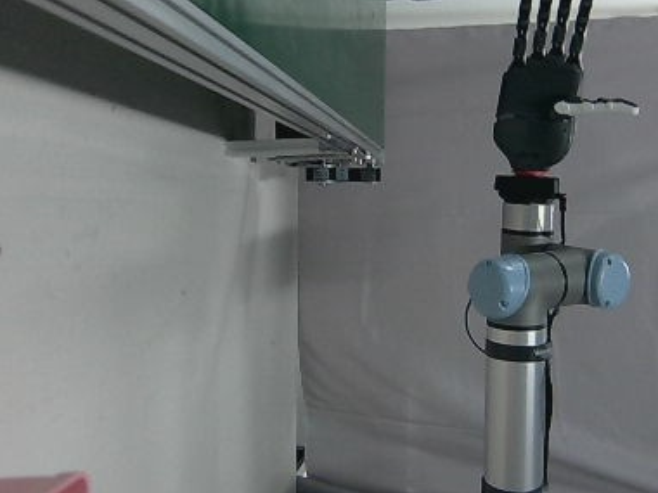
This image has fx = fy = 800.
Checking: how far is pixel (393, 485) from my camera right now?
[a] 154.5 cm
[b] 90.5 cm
a

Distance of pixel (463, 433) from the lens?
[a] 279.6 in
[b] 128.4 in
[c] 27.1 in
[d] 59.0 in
d

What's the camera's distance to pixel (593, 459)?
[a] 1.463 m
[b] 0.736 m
a

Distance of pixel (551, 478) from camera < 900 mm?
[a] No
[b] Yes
a

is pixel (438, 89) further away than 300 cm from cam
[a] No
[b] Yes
a

